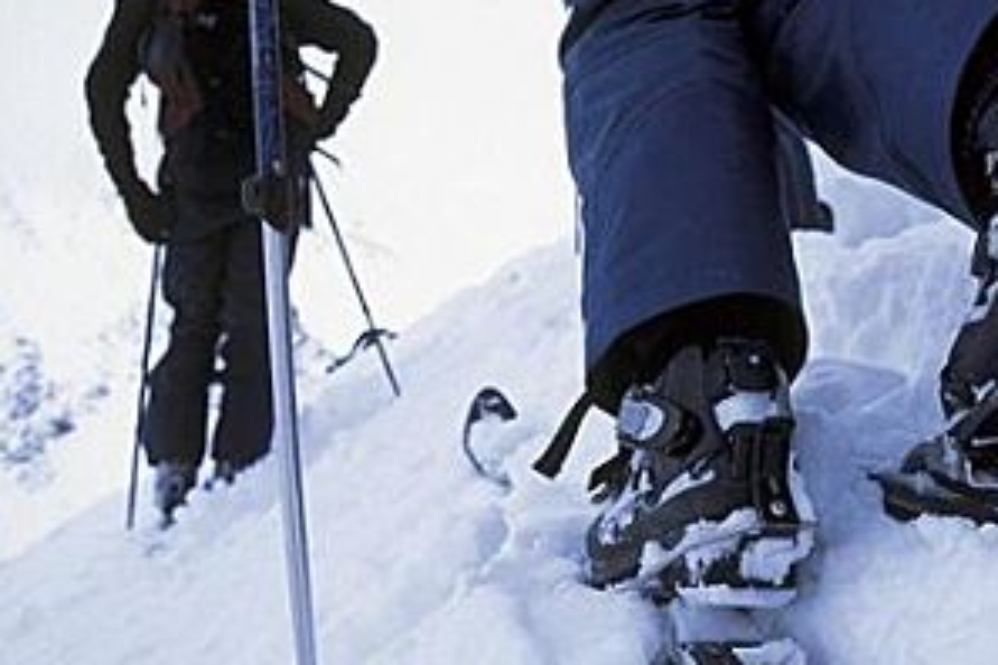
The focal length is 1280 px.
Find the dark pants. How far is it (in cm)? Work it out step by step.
Location: (213, 334)
Edge pixels: (199, 461), (223, 226)
Apparent size = √((223 − 199)² + (461 − 226)²) = 236 px
Real size ≈ 65.1 cm
Distance = focal length × real size / apparent size = 1280 × 65.1 / 236 = 353.1 cm
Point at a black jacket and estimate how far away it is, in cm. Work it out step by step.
Location: (193, 152)
Edge pixels: (92, 125), (374, 45)
Apparent size = √((374 − 92)² + (125 − 45)²) = 293 px
Real size ≈ 79.1 cm
Distance = focal length × real size / apparent size = 1280 × 79.1 / 293 = 345.6 cm
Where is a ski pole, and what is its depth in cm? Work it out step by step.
Location: (142, 387)
Edge pixels: (129, 528), (159, 246)
Apparent size = √((159 − 129)² + (528 − 246)²) = 284 px
Real size ≈ 80.5 cm
Distance = focal length × real size / apparent size = 1280 × 80.5 / 284 = 362.8 cm
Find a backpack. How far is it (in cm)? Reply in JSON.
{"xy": [210, 35], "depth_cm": 341.3}
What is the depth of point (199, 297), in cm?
351.8
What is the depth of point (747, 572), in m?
1.48
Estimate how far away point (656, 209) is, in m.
1.53
